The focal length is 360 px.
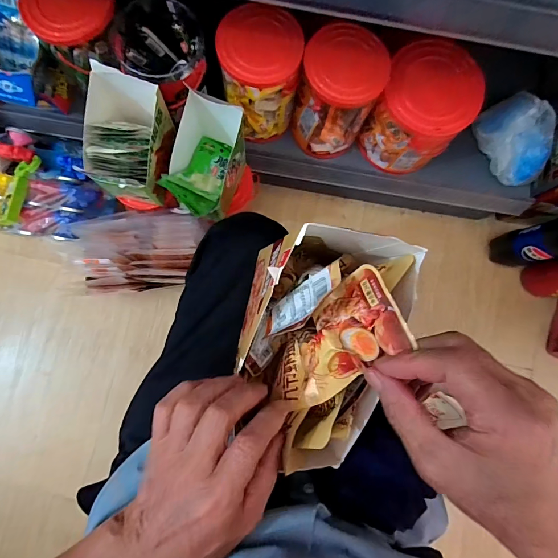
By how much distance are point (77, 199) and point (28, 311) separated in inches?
12.09

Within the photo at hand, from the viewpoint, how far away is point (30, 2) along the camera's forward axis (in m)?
0.508

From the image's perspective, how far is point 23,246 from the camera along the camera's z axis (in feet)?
2.634

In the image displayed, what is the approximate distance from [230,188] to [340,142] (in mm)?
233

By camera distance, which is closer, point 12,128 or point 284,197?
point 12,128

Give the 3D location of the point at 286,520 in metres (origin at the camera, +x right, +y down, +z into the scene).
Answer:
(0.006, 0.182, 0.269)

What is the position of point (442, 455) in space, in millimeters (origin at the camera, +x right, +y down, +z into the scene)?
(88, 94, 191)

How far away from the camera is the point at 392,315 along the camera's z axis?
228mm

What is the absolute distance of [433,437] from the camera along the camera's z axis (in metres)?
0.195

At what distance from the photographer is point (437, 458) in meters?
0.192

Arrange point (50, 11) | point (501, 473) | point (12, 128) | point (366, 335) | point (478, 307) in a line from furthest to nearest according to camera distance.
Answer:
point (478, 307) → point (12, 128) → point (50, 11) → point (366, 335) → point (501, 473)

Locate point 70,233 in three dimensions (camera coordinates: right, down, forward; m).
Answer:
(-0.384, -0.084, 0.658)

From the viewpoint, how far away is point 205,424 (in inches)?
8.67

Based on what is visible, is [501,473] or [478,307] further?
[478,307]

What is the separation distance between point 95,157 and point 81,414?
21.26 inches

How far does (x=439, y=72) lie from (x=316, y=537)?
657 mm

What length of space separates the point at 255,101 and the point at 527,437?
1.929 ft

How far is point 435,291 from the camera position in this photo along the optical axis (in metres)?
0.979

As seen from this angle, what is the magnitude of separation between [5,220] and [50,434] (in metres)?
0.455

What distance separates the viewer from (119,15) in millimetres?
538

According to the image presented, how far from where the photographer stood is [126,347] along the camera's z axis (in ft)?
2.548

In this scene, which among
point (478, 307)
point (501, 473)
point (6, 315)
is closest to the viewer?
point (501, 473)

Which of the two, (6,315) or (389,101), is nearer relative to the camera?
(389,101)
